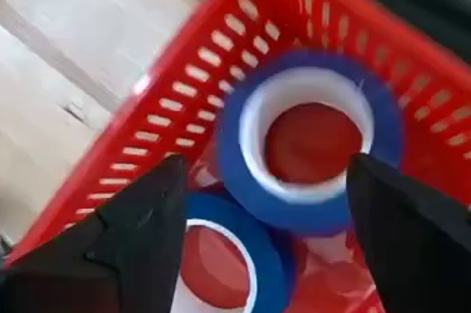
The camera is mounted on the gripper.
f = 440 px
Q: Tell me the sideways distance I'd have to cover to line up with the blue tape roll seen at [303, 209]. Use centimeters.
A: 1.4 cm to the right
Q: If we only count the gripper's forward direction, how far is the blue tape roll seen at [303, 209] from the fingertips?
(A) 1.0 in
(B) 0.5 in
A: (A) 1.0 in
